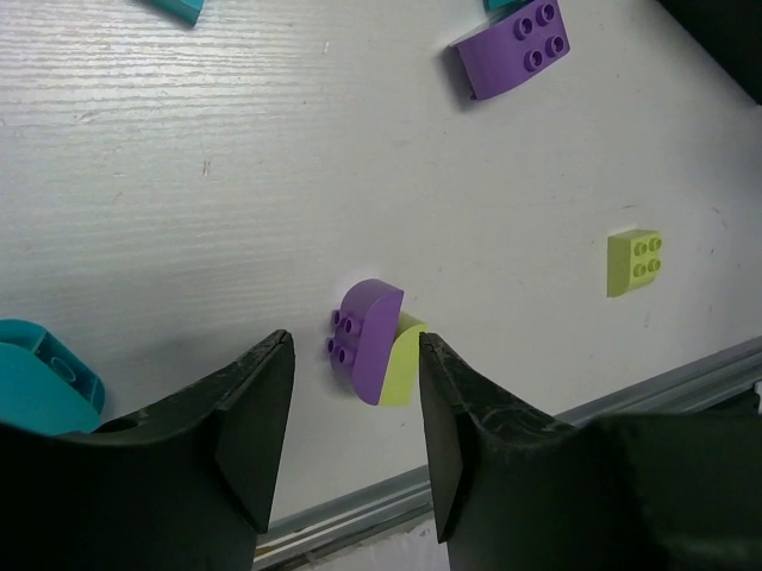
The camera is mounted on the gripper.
Left or right of the gripper: the purple lego at <508, 52>?

right

How much further along its pointing direction must the tool tip go to reach the level of the purple lego at <508, 52>, in cm?

15.6

